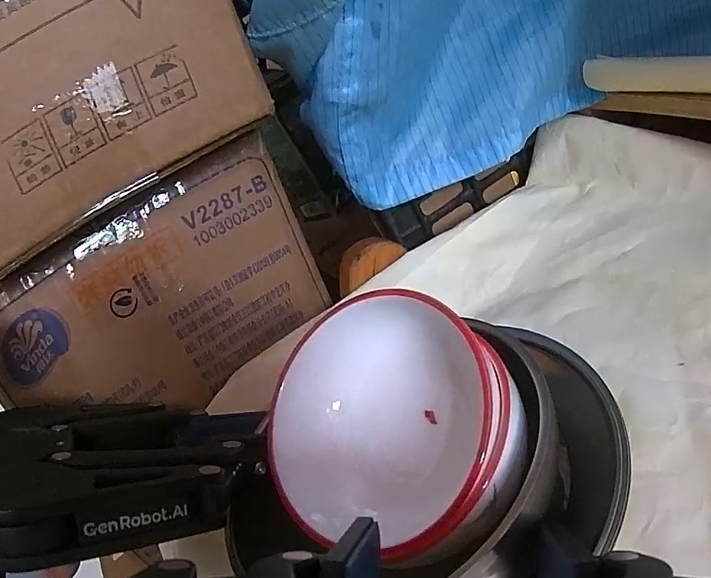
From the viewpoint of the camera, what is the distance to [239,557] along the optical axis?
17.0cm

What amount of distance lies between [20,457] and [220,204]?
0.183m

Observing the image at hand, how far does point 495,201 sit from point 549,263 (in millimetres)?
89

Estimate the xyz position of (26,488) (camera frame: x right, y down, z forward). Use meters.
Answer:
(-0.102, 0.053, 0.144)

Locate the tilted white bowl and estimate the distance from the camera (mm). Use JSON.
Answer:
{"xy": [389, 437], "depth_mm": 164}

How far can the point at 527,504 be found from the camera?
5.05 inches

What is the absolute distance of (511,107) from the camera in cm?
32.7

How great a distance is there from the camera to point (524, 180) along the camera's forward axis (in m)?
0.400

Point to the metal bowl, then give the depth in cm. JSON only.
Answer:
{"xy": [538, 475], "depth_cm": 13.1}

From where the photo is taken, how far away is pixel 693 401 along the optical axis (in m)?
0.196

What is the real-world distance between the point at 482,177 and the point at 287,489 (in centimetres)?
27.4

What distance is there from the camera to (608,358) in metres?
0.238

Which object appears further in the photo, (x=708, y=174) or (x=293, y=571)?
(x=708, y=174)

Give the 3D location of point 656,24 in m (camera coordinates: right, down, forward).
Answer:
(0.169, -0.169, 0.284)

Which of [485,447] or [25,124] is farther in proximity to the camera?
[25,124]

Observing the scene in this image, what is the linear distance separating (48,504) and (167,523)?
0.041 meters

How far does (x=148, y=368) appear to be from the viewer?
1.023 feet

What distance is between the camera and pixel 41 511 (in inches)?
5.24

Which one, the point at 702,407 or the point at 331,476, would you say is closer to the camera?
the point at 331,476
